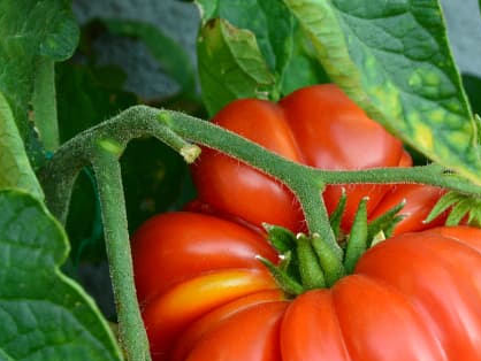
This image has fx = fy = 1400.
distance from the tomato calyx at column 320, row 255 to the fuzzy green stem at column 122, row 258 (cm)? 5.3 centimetres
